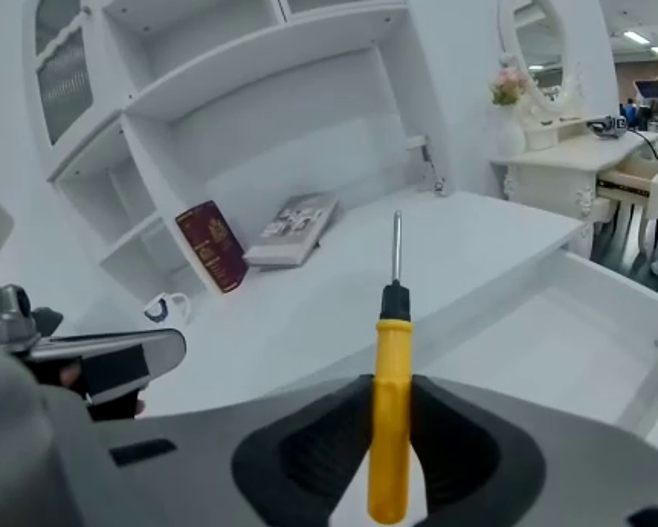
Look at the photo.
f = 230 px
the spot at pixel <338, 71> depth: 63.4 cm.
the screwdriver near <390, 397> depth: 9.6 cm.
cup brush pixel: Not found.
